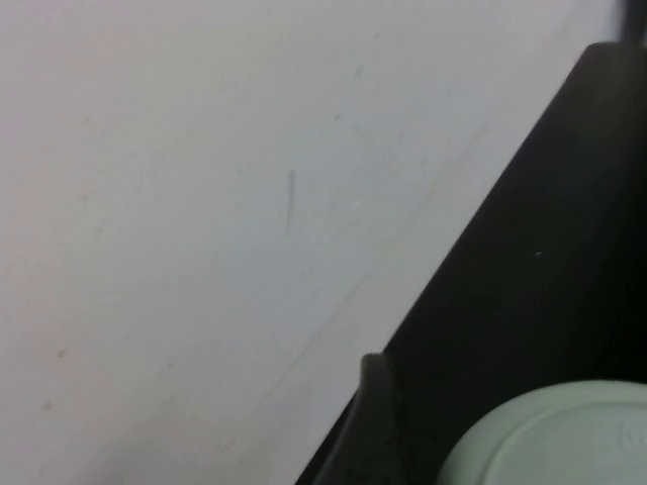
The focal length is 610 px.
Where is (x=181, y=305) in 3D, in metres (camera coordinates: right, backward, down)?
(-0.065, -0.276, 0.026)

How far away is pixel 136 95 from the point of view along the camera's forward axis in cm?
22.1

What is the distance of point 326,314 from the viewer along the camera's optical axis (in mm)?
386

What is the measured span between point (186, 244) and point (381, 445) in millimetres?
197

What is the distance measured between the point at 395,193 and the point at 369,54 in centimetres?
10.8

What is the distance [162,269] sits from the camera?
25.9 cm

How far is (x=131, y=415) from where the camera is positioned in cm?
27.4

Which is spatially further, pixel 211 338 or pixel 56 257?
pixel 211 338

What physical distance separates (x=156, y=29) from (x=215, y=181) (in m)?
0.069

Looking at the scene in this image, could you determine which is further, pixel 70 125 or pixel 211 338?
pixel 211 338

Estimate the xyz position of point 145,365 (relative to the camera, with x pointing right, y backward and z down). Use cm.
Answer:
(-7.9, -27.1, 5.1)

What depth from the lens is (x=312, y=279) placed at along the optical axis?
0.360 meters

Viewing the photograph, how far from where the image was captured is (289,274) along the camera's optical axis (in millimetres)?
339

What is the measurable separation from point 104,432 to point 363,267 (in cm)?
19.6

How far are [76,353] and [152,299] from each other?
37 millimetres

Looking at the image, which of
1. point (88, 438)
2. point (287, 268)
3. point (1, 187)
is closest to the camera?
point (1, 187)

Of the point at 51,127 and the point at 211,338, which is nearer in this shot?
the point at 51,127

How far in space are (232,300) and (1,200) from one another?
13.1 centimetres

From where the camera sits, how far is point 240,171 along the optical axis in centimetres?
27.8

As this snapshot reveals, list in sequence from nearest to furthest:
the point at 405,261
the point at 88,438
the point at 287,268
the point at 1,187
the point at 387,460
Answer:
the point at 387,460 < the point at 1,187 < the point at 88,438 < the point at 287,268 < the point at 405,261

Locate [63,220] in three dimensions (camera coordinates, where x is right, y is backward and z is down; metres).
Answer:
(-0.090, -0.214, -0.010)

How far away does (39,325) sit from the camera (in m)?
0.219

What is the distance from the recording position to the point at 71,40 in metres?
0.197
